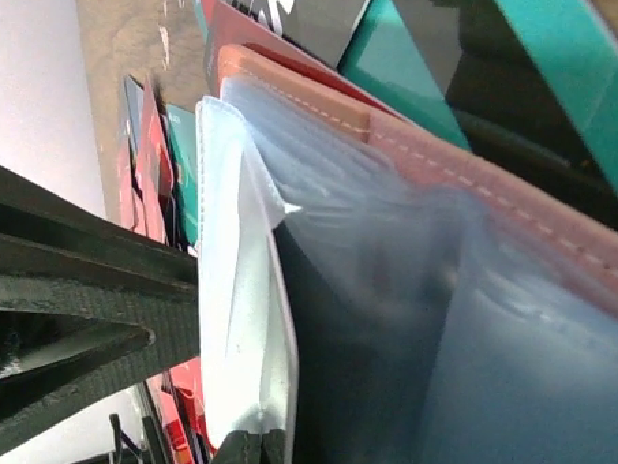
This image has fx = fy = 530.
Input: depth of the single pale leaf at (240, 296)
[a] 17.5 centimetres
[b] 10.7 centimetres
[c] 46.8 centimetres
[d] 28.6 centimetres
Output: b
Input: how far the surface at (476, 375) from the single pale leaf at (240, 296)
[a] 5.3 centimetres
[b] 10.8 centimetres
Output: a
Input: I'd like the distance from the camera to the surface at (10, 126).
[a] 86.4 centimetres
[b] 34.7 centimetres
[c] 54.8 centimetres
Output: c
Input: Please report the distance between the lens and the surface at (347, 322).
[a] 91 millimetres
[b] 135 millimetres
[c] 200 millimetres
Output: a
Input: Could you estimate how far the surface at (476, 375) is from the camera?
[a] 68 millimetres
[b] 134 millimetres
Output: a
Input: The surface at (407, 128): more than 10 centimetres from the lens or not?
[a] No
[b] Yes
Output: a
